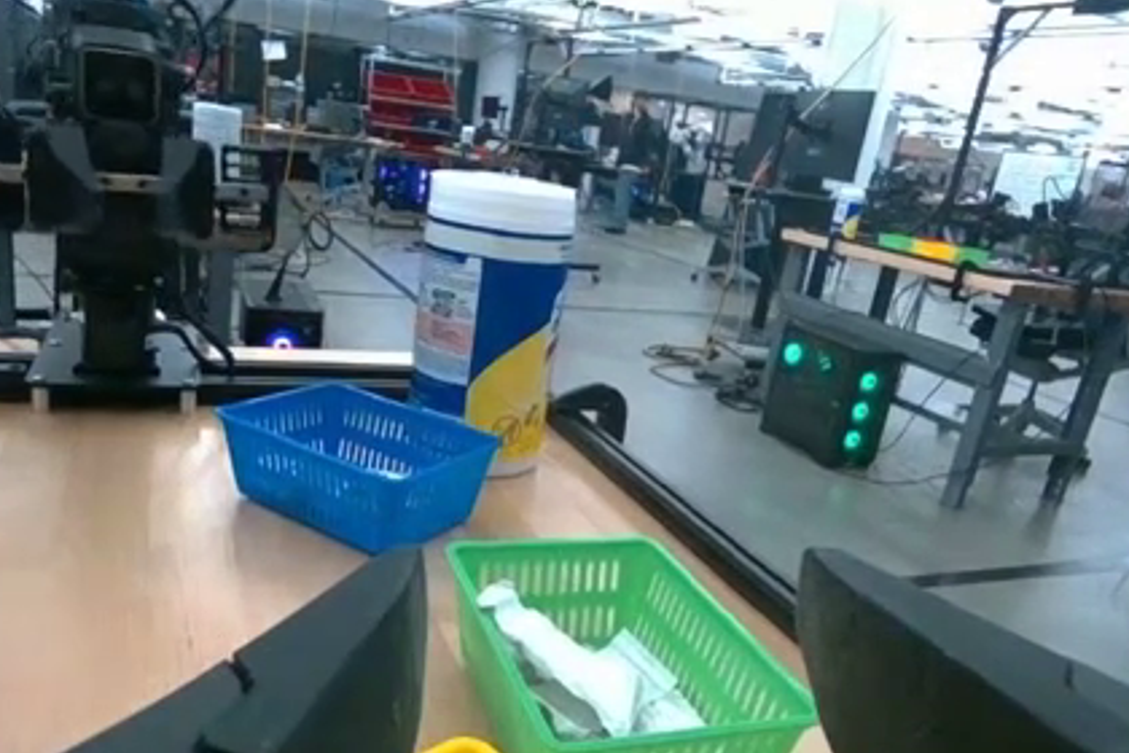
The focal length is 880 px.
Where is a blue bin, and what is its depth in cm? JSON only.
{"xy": [385, 442], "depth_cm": 64.5}
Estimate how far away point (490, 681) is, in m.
0.392
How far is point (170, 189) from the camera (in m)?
0.530
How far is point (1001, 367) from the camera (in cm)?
274.8
